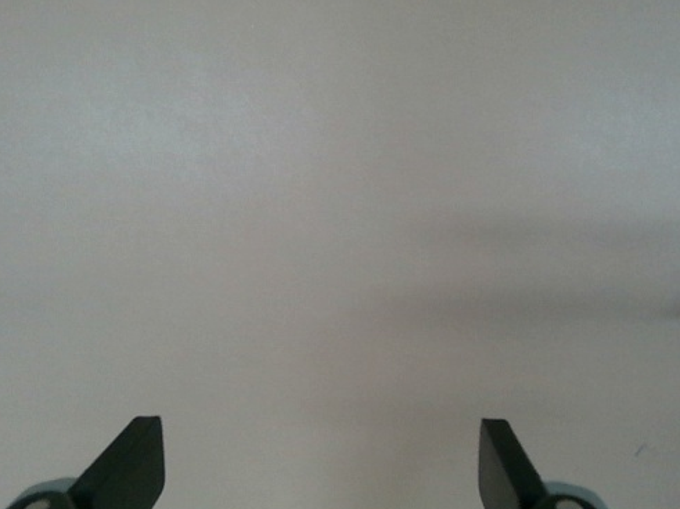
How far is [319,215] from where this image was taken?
0.608 m

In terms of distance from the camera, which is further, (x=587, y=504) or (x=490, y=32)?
(x=490, y=32)

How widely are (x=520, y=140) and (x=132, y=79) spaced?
433mm

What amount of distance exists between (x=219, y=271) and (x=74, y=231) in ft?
0.563

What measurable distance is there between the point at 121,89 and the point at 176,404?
1.210ft

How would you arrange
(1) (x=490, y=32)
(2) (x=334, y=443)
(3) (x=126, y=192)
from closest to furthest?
(1) (x=490, y=32) → (3) (x=126, y=192) → (2) (x=334, y=443)

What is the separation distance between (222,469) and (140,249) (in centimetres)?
28.4

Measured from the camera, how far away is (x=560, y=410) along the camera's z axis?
25.09 inches

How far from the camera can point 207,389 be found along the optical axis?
64.4cm

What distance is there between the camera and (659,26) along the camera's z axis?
0.566 meters

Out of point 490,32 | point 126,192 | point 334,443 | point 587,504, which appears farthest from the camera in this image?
point 334,443

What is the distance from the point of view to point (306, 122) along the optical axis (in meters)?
0.593

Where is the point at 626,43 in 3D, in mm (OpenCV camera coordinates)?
(313, -231, 570)

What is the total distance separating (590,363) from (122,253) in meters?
0.562

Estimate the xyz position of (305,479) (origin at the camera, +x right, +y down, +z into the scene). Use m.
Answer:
(-0.042, 0.275, 0.659)

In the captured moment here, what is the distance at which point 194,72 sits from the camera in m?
0.587

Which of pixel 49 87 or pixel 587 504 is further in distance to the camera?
pixel 49 87

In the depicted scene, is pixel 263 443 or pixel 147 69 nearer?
pixel 147 69

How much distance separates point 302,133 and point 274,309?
0.203 m

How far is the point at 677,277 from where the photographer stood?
0.609 m

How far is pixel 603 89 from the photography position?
1.898 feet

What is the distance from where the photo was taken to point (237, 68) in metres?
0.585

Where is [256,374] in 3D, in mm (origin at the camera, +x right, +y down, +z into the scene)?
(-98, 141, 639)
